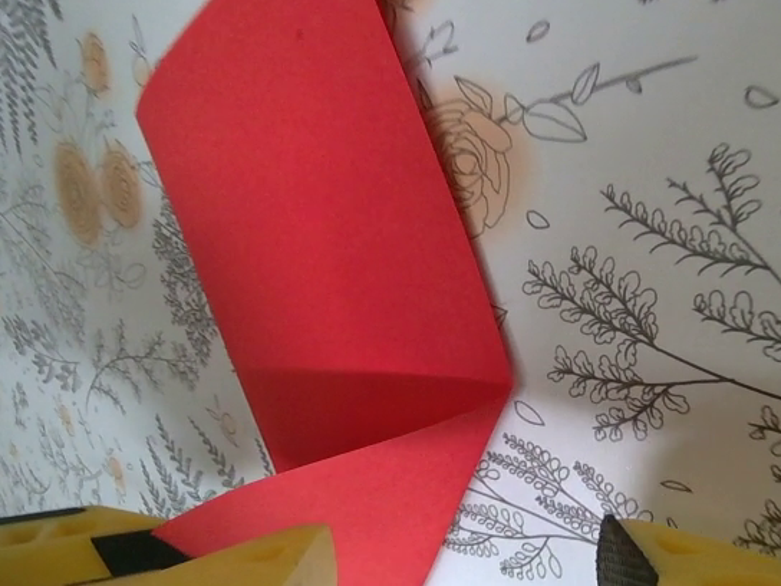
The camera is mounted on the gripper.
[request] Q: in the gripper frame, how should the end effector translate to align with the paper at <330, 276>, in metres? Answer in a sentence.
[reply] For the TCP to aim directly at the paper at <330, 276>, the required in-plane correction is 0.032 metres to the left and 0.028 metres up.
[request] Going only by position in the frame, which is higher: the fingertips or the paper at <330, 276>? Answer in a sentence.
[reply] The paper at <330, 276> is higher in the frame.
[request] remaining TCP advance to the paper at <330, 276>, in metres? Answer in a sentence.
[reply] Along the tool axis, the paper at <330, 276> sits beyond the tool tip by 0.055 metres.
